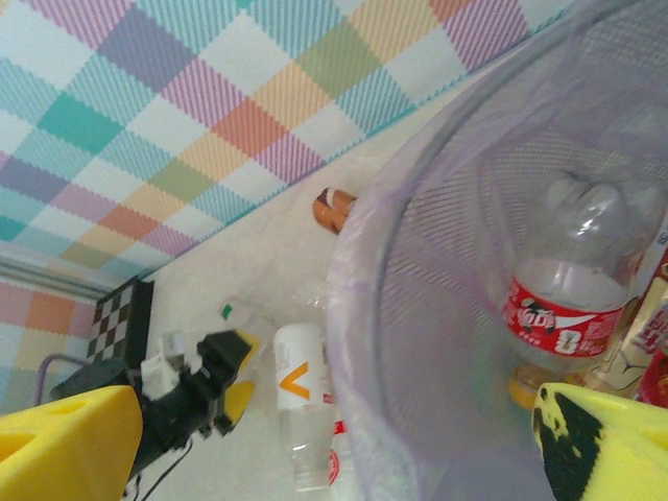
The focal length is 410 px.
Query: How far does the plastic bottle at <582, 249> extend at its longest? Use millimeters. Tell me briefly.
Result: Roughly 114 millimeters at its longest.
